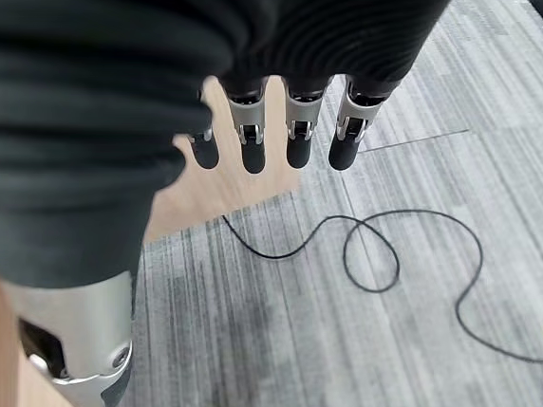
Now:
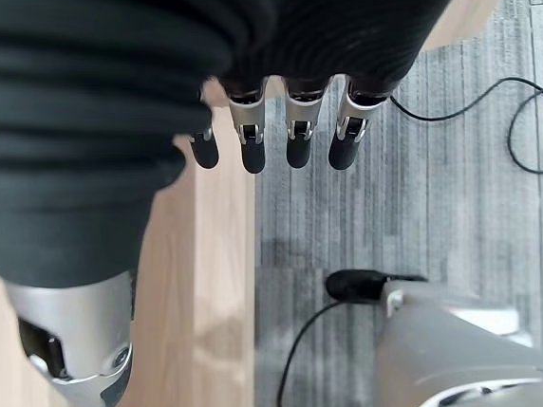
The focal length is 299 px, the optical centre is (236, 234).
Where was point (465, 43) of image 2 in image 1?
[292, 190]
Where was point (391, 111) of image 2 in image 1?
[242, 251]
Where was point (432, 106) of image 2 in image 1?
[277, 244]
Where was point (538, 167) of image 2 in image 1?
[377, 286]
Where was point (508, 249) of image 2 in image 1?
[376, 372]
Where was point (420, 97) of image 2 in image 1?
[265, 237]
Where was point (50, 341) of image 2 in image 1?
on the gripper
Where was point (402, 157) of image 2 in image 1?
[262, 293]
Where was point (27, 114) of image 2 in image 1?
on the gripper
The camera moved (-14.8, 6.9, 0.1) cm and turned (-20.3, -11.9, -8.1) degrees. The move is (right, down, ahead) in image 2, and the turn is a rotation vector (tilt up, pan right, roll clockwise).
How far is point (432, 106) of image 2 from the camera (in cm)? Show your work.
Same point in image 1: (277, 244)
Lens distortion: small
With the camera's turn undone = (277, 244) rotated by (20.3, 11.9, 8.1) degrees = (353, 143)
Disparity in x = 353 − 432 = -79 px
Pixels from centre = 353 − 236 = 117 px
Depth = (focal length × move right − pixels from centre × move ahead) ÷ disparity = (299 × (-14.8) − 117 × 0.1) ÷ (-79) = (-4425.2 − 11.7) ÷ (-79) = -4436.9 ÷ (-79) = 56.2 cm
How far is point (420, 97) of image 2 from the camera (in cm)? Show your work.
Same point in image 1: (265, 237)
Lens distortion: small
With the camera's turn undone = (265, 237) rotated by (20.3, 11.9, 8.1) degrees = (342, 134)
Disparity in x = 342 − 420 = -78 px
Pixels from centre = 342 − 236 = 106 px
Depth = (focal length × move right − pixels from centre × move ahead) ÷ disparity = (299 × (-14.8) − 106 × 0.1) ÷ (-78) = (-4425.2 − 10.6) ÷ (-78) = -4435.8 ÷ (-78) = 56.9 cm
